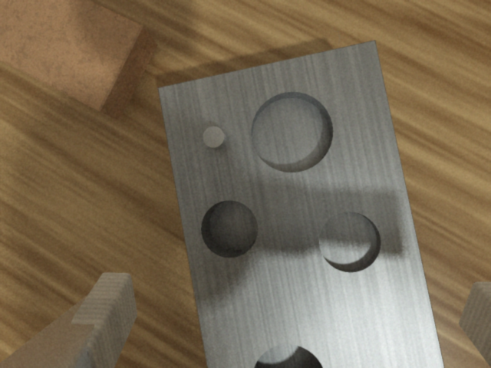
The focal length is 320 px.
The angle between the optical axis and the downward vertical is 5°.
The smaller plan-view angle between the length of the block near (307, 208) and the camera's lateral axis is 79°.
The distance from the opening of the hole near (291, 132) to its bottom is 0.008 m.
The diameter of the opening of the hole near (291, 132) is 0.030 m.
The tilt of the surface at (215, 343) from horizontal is 0°.
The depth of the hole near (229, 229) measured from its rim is 0.016 m.
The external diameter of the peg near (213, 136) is 0.008 m.
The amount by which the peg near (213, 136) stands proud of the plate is 0.007 m.
